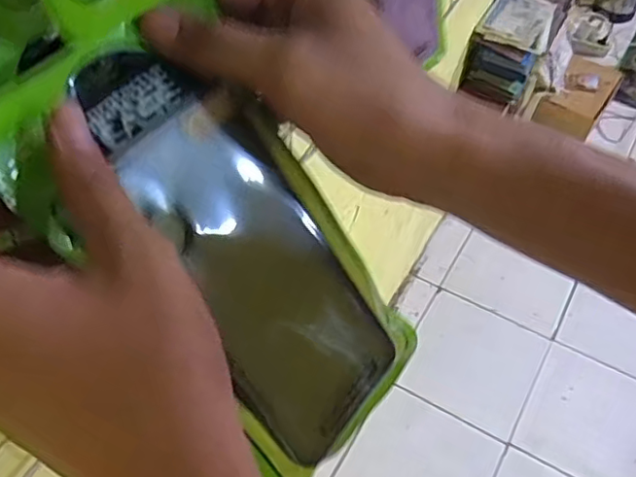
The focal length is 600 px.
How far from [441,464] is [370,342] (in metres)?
1.09

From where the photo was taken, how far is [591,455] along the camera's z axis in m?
1.26

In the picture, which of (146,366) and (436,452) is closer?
(146,366)

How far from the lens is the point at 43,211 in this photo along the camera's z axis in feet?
0.67

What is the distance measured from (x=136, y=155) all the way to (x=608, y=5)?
2356 millimetres

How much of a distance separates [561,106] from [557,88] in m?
0.05

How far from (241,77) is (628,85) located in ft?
6.71

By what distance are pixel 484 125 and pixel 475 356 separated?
47.71 inches

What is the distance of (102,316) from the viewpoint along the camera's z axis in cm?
16.7

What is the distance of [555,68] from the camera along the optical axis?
1780 millimetres

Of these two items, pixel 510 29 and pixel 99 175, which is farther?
pixel 510 29

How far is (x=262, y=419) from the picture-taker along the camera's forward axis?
26.1 centimetres

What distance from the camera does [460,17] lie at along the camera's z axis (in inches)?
43.15

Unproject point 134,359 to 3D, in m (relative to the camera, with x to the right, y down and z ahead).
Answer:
(-0.050, 0.033, 0.164)

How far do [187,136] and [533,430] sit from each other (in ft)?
4.15

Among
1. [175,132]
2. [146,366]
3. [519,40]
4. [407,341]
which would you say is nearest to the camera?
[146,366]

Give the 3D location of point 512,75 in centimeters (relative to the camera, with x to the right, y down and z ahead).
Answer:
(35.3, -29.6, 110.3)

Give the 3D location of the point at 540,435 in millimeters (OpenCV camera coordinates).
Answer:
(478, 425, 1287)

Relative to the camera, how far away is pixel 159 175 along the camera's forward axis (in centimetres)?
22.9

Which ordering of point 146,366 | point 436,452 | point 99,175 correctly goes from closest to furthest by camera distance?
point 146,366, point 99,175, point 436,452

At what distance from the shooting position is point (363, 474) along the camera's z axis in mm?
1234

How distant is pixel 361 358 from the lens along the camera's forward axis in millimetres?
291
